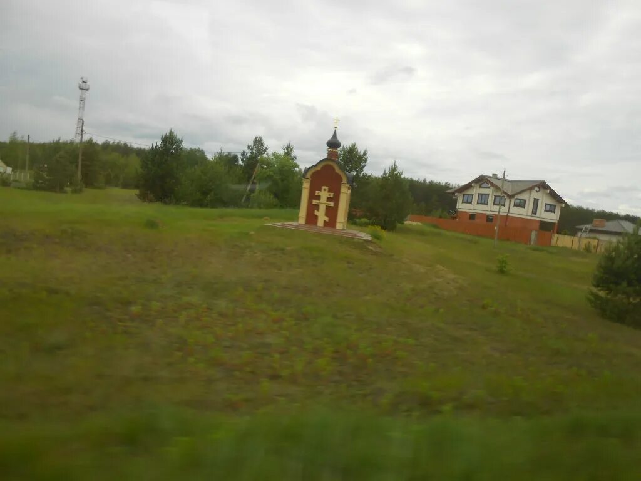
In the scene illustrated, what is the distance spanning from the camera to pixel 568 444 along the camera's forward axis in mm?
4770

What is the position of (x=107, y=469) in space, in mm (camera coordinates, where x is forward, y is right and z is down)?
(3781, -1470, 1578)

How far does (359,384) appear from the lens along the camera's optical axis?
8.53 meters

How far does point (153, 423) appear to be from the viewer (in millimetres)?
4613

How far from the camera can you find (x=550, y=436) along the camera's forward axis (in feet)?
16.5

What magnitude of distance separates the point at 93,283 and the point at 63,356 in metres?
6.54

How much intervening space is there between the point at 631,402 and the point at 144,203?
150ft

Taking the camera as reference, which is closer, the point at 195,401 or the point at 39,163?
the point at 195,401

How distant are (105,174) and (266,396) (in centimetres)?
6083

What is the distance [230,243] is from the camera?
24.2 m

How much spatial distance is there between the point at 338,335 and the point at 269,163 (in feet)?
161

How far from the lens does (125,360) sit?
8.30 m

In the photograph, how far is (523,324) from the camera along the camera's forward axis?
16266 mm

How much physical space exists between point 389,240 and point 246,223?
8.97 meters

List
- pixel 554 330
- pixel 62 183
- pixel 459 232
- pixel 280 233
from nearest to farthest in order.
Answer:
pixel 554 330
pixel 280 233
pixel 62 183
pixel 459 232

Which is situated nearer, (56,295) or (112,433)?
(112,433)

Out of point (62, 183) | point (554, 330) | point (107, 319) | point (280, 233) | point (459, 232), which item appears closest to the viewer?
point (107, 319)

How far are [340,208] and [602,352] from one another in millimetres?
19124

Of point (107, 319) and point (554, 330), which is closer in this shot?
point (107, 319)

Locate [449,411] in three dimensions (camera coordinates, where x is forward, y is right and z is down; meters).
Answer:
(6.53, 1.53, 2.04)

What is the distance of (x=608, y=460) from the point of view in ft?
14.4

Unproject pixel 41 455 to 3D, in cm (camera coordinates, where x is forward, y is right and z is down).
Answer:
(390, -199, 153)

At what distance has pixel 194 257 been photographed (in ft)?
67.8
